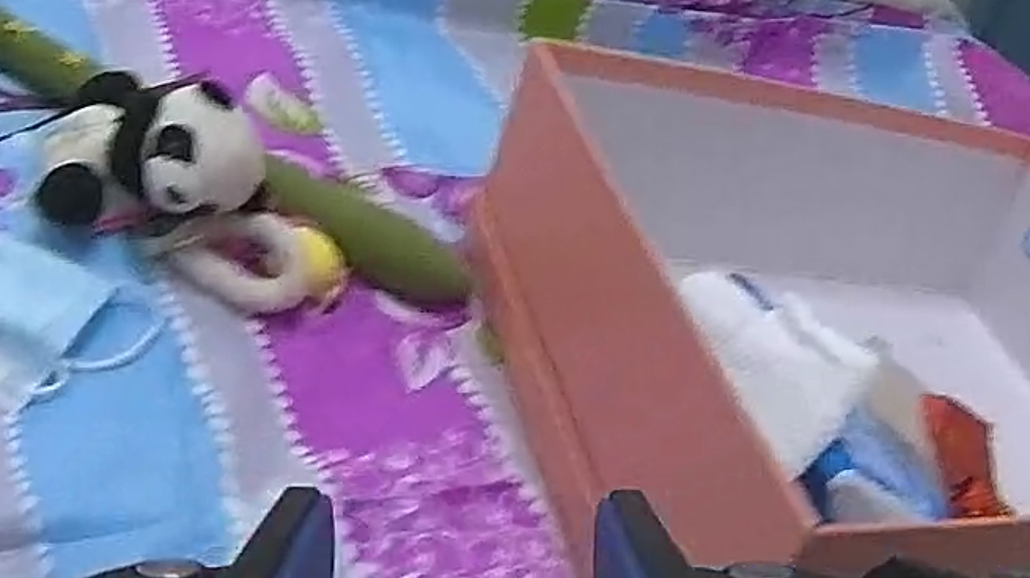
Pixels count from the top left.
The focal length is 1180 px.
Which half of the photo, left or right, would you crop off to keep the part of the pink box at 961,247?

left

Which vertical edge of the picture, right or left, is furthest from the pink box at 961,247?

left

